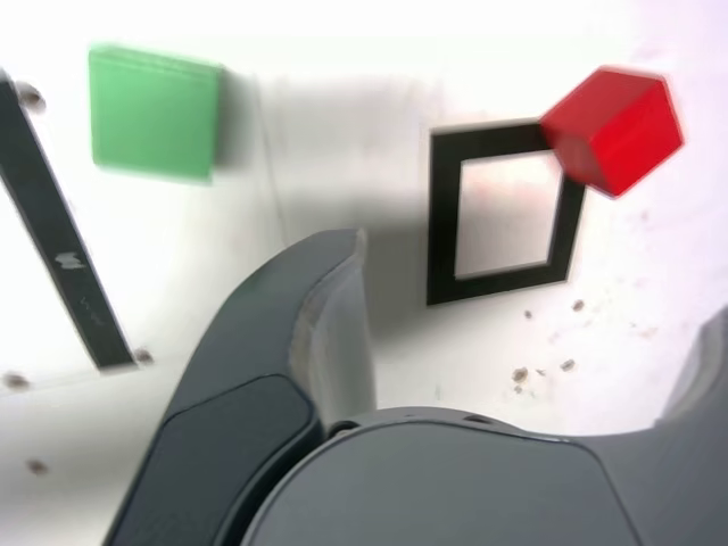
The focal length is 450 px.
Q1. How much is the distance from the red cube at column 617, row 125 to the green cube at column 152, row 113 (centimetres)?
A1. About 18.9 centimeters apart.

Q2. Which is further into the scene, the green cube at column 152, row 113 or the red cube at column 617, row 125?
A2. the red cube

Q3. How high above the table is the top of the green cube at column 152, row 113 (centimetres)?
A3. Its top is 3.9 centimeters up.

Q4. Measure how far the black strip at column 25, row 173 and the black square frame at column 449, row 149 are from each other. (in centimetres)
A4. approx 19.0 centimeters

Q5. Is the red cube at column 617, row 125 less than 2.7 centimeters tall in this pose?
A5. no

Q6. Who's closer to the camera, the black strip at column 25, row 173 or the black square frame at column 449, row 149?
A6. The black strip is closest.

